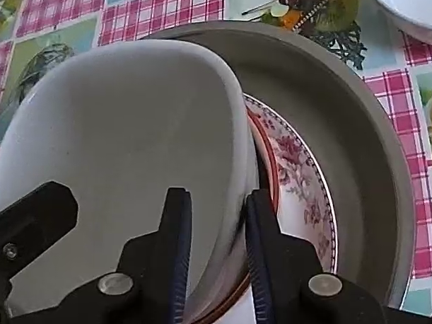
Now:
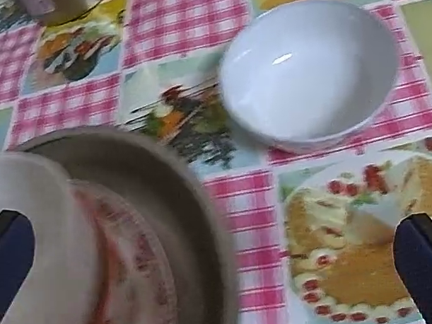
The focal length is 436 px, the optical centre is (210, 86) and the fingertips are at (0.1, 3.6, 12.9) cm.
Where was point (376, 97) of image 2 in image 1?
out of view
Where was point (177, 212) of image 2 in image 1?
[324, 115]
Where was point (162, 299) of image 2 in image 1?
[317, 216]
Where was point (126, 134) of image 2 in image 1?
[260, 27]
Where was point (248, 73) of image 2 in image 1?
out of view
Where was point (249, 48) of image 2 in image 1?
out of view
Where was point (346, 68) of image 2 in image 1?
out of view
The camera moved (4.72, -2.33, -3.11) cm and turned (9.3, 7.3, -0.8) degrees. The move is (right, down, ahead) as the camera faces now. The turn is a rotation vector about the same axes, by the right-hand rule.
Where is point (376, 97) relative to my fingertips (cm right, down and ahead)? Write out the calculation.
Same point in image 1: out of view, so can't triangulate
Depth ≈ 25.5 cm
Right of the camera ≈ 10.3 cm
Down from the camera ≈ 0.7 cm
From the fingertips = (right, down, depth) − fingertips = (10.3, 0.7, 25.5) − (0.1, 3.6, 12.9) = (10.2, -2.9, 12.6) cm
Between the fingers? no
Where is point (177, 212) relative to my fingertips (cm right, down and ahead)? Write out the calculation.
Same point in image 1: (324, 115)
Lens distortion: small
Corrected for the turn = (324, 115) rotated by (-9.3, -7.3, 0.8) degrees = (267, 187)
Shift in x = 267 − 177 = 90 px
Pixels from centre = 267 − 210 = 57 px
Depth = (focal length × move right − pixels from centre × move ahead) / shift = (436 × 4.72 − 57 × (-3.11)) / 90 = (2057.92 − (-177.27)) / 90 = 2235.19 / 90 = 24.8 cm
Right of the camera ≈ -2.0 cm
Down from the camera ≈ 7.4 cm
From the fingertips = (right, down, depth) − fingertips = (-2.0, 7.4, 24.8) − (0.1, 3.6, 12.9) = (-2.1, 3.8, 11.9) cm
Between the fingers? no
